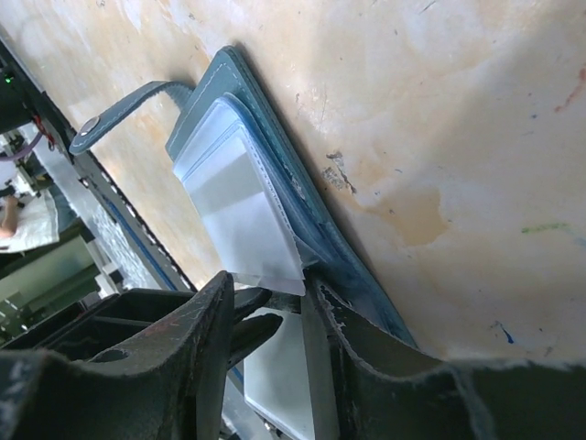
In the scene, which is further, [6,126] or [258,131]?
[6,126]

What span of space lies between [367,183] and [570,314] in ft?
0.169

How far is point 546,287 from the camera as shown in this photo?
8.0 cm

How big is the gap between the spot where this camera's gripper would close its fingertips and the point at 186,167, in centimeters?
6.3

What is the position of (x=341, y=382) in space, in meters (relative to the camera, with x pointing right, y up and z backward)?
(0.009, -0.029, -0.070)

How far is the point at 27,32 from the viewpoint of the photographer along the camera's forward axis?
1.047 feet

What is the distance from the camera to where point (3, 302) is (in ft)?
17.515

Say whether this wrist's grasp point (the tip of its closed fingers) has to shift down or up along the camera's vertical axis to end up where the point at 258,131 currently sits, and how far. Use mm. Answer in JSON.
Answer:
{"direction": "up", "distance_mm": 48}

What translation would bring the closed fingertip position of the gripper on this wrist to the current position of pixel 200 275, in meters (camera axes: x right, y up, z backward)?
(-0.064, -0.023, -0.164)

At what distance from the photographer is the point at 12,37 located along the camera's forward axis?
1.270ft

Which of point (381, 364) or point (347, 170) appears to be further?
point (347, 170)

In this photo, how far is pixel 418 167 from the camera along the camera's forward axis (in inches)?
3.45

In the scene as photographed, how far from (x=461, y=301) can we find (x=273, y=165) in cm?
6.3

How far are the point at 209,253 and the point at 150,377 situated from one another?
0.209 m

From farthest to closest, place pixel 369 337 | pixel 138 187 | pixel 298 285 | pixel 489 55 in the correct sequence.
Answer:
pixel 138 187
pixel 298 285
pixel 369 337
pixel 489 55

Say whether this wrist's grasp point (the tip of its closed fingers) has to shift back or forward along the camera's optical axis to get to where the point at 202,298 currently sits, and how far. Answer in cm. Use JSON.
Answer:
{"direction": "back", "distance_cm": 3.8}

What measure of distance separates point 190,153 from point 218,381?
0.306 feet

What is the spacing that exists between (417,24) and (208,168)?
0.337 feet

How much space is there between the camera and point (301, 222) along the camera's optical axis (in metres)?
0.123

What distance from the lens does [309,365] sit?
0.124 meters

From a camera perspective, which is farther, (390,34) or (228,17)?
(228,17)

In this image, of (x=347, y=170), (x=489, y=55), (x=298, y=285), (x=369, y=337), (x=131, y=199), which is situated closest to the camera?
(x=489, y=55)

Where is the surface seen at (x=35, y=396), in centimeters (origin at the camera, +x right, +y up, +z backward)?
(-2.1, -1.4, -3.1)

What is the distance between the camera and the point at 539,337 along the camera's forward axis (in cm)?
8.8

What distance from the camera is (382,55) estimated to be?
7.9cm

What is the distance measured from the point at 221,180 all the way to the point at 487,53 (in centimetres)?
10.4

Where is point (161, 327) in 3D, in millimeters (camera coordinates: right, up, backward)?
(-30, -25, -89)
